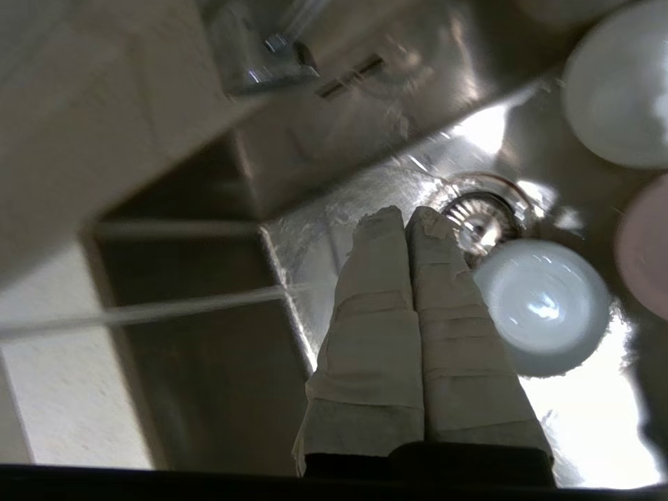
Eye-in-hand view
Range to the spot at pixel (330, 102)? -> 33.5cm
I want to know how far the drain at (485, 211) is from the camera. -> 44.5cm
The spot at pixel (584, 217) or the spot at pixel (432, 196): which one is farther away from the camera? -> The spot at pixel (432, 196)
For this image, determine the depth of the blue-grey bowl at (539, 302). -> 42.3cm
